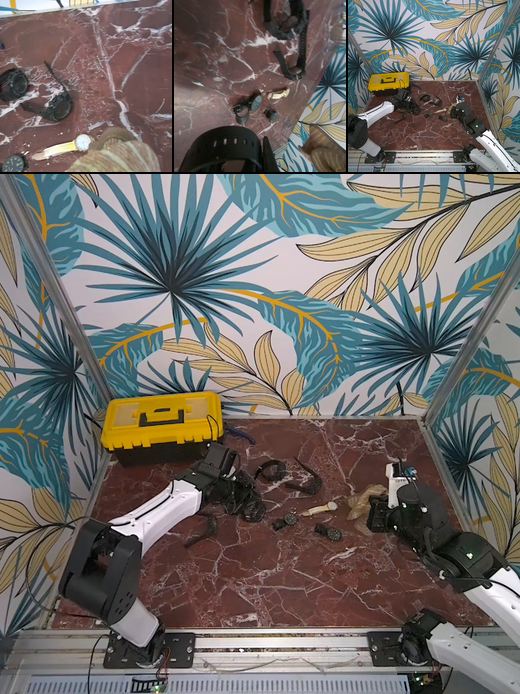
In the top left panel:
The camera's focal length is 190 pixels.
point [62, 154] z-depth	344 mm.
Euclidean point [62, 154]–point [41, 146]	46 mm.
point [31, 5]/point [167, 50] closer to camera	Point [167, 50].
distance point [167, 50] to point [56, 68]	257 mm.
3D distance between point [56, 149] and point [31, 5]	453 mm.
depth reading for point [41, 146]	359 mm.
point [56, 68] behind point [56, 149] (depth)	122 mm.
